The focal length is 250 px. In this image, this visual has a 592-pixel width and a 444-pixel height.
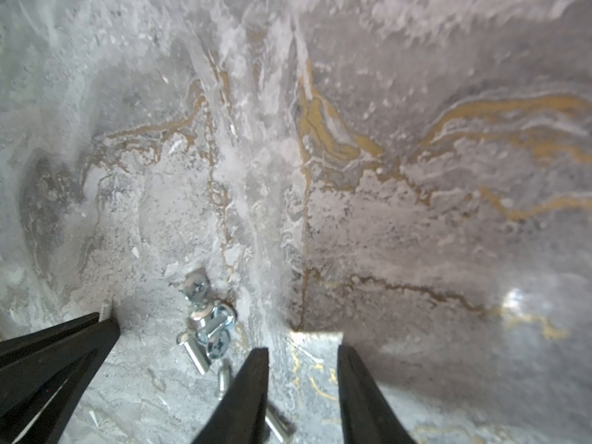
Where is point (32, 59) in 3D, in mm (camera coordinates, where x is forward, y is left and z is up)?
(139, 144, 83)

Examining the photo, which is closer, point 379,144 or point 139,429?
point 379,144

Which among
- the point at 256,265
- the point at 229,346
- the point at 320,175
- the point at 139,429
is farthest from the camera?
the point at 139,429

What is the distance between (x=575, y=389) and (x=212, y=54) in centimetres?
14.8

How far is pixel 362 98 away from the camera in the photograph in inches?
2.83

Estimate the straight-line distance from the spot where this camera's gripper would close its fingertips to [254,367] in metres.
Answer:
0.023

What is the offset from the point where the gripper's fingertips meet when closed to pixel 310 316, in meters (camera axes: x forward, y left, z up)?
(0.003, -0.002, 0.014)

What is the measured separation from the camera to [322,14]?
7.1 cm

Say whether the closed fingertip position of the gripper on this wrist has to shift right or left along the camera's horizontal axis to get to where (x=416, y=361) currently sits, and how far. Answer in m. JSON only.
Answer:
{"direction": "right", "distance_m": 0.037}

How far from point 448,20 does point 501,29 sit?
12mm

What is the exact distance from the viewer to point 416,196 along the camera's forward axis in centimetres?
7.2

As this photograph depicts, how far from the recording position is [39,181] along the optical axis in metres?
0.169

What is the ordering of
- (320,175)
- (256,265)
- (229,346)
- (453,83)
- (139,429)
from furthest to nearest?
1. (139,429)
2. (229,346)
3. (256,265)
4. (320,175)
5. (453,83)

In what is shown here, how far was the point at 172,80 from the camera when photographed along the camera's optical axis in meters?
0.101

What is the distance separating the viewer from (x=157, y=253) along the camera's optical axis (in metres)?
0.132

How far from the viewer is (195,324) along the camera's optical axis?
13.1cm

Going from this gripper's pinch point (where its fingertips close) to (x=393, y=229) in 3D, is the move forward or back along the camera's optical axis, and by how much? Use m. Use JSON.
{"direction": "back", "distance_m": 0.019}

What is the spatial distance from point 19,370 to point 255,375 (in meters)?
0.114

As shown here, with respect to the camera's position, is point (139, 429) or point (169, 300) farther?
point (139, 429)

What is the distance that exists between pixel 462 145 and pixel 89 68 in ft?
0.529

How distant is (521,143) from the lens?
2.30 inches

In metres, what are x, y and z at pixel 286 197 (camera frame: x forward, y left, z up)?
(0.091, 0.003, 0.009)

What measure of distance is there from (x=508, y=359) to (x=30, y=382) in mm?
191

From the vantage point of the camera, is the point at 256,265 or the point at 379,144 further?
the point at 256,265

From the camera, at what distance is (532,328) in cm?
6.7

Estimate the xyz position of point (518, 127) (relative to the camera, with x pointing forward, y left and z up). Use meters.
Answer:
(0.058, -0.054, 0.022)

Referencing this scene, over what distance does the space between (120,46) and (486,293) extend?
163 mm
